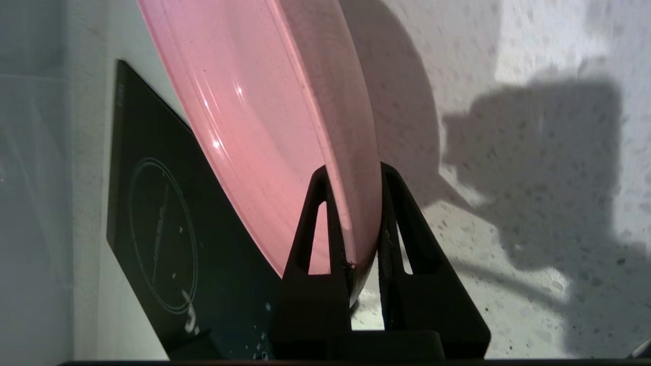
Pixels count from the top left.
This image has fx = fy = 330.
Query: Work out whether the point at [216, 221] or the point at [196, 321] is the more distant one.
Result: The point at [196, 321].
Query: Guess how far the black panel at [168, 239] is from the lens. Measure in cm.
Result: 43 cm.
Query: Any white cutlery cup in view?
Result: Nope.
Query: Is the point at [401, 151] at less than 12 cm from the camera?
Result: Nope.
